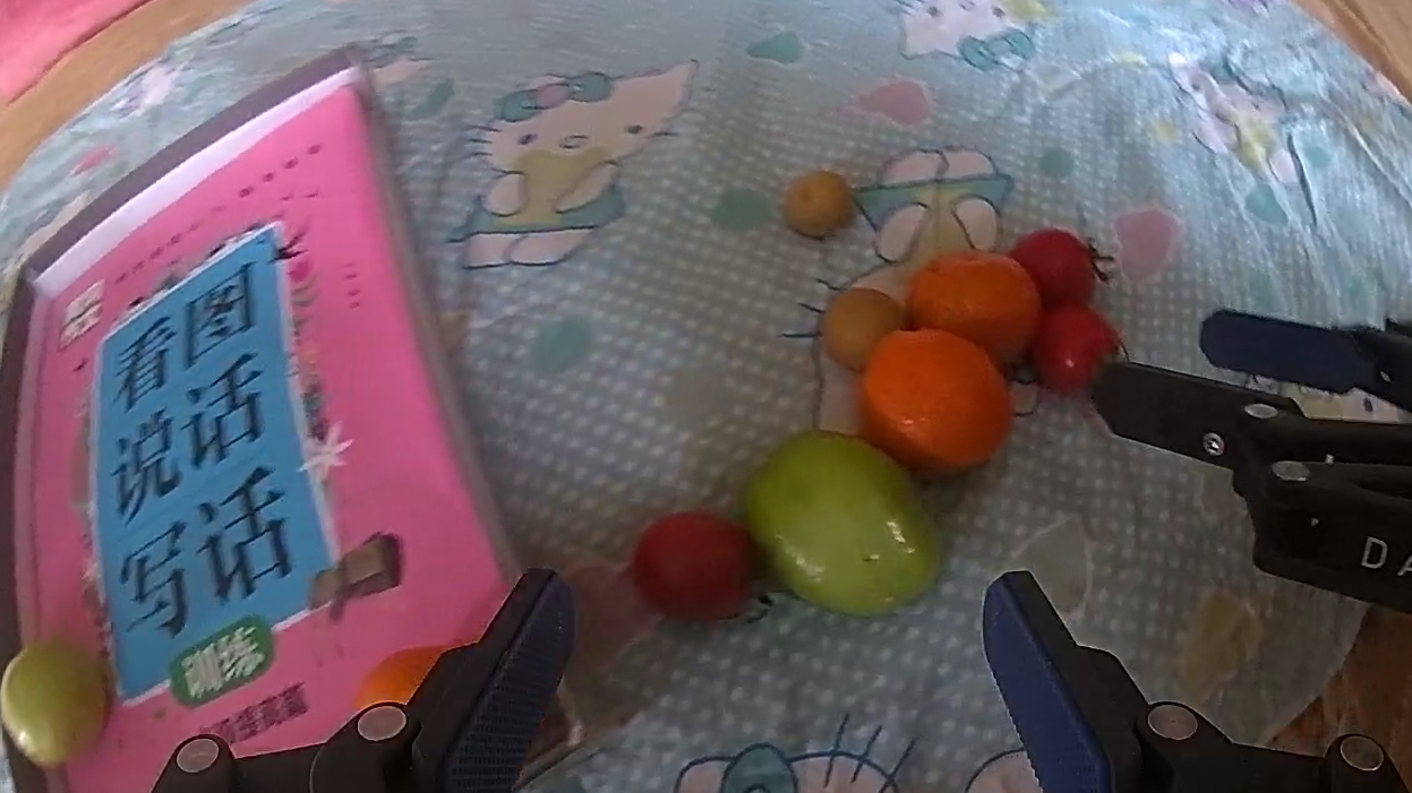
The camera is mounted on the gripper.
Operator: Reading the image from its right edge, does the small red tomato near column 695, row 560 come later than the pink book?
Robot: no
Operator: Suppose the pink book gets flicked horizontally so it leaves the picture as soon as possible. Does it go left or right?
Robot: left
